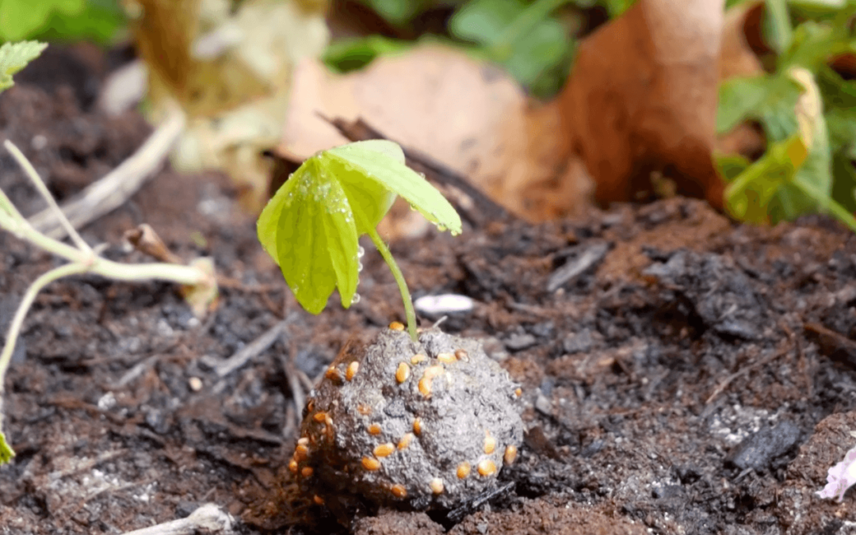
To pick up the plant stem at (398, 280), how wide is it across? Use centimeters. 0.1 centimetres
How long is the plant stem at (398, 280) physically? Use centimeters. 1.4 centimetres
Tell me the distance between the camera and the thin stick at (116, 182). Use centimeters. 21.7 centimetres
